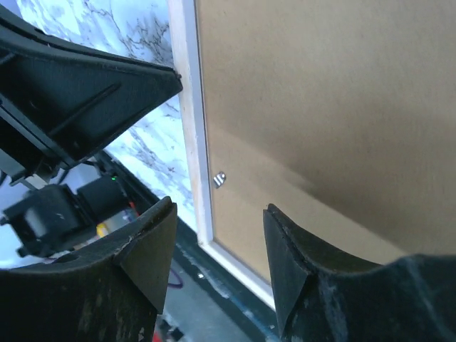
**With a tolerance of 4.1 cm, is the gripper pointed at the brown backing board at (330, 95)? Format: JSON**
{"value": false}

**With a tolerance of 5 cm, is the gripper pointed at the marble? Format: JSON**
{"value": false}

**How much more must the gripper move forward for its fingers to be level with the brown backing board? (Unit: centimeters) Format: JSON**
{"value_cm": 2.3}

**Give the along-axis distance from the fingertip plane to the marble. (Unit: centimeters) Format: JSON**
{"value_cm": 16.4}

